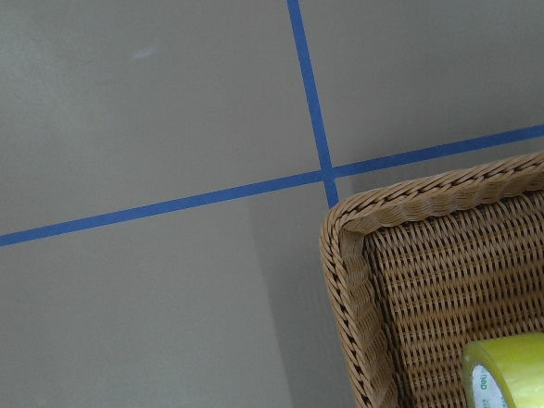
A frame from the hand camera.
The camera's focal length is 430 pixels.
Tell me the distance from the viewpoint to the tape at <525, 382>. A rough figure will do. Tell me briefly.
27 cm.

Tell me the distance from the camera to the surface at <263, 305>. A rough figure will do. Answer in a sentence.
The surface at <263, 305> sits about 39 cm away.

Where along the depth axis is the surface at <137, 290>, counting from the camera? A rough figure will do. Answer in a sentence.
The depth is 40 cm.

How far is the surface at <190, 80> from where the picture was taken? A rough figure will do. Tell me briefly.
Approximately 39 cm.

